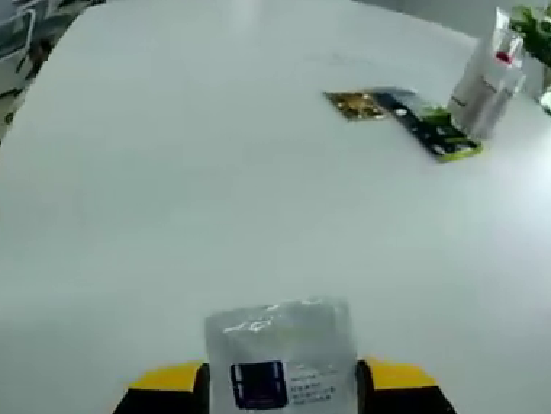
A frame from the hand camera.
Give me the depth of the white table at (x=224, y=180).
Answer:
24 cm.
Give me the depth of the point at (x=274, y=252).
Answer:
21 cm.
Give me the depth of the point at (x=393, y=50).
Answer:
56 cm.
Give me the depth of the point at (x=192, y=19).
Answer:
52 cm.
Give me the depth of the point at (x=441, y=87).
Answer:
47 cm.
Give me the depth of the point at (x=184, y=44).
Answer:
42 cm.
